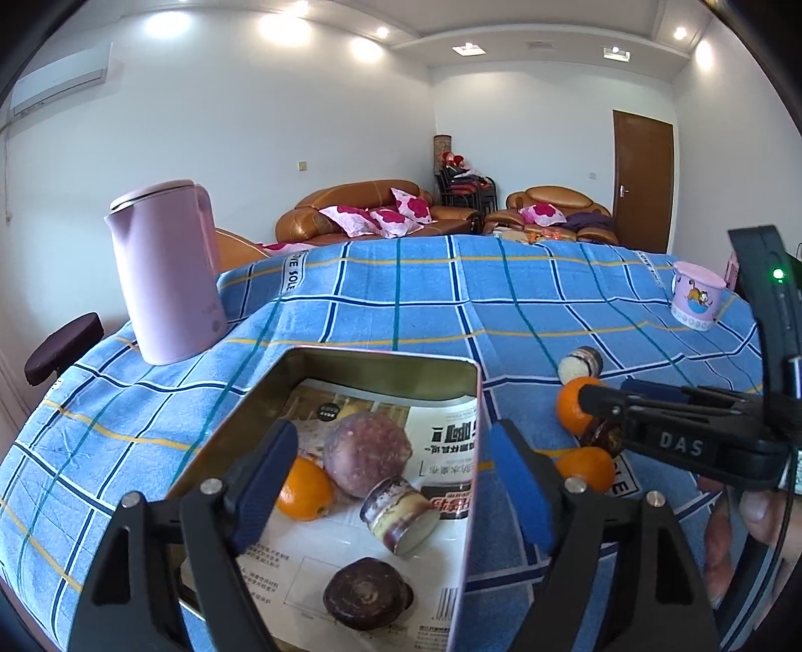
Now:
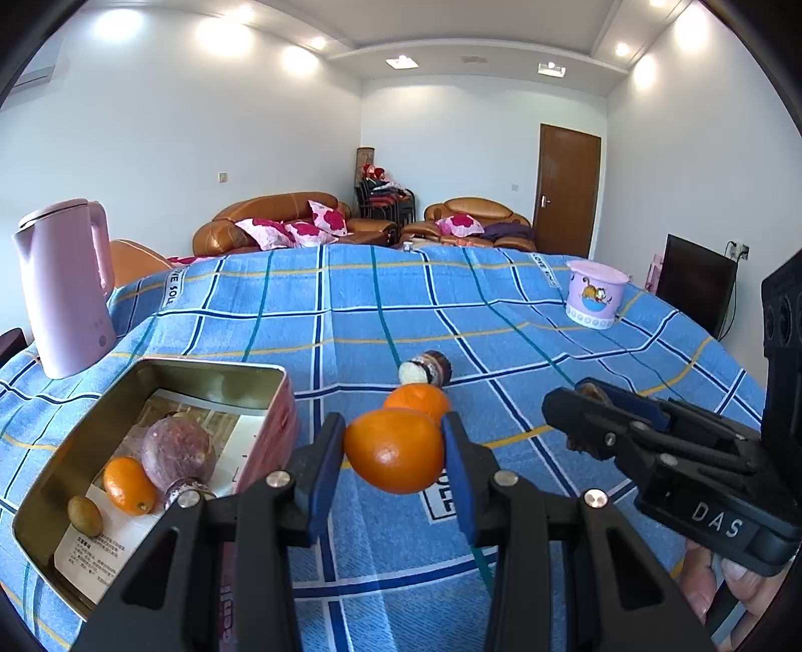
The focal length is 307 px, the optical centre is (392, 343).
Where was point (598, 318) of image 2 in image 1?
[700, 320]
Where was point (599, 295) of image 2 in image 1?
[702, 298]
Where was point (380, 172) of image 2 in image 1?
[459, 159]
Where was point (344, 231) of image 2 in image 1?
[428, 219]
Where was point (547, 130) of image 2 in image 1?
[619, 117]
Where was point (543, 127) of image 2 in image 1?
[615, 113]
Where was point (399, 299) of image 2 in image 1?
[531, 292]
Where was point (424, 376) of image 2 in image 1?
[586, 371]
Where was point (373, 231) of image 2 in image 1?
[457, 219]
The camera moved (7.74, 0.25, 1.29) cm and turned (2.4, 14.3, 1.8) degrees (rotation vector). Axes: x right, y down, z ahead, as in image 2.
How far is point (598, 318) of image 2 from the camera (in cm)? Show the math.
Match in image 1: (700, 320)
Lens distortion: too large to triangulate
Depth ≈ 37.9 cm
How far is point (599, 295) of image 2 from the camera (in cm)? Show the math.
Match in image 1: (702, 298)
Lens distortion: too large to triangulate
Depth ≈ 36.3 cm
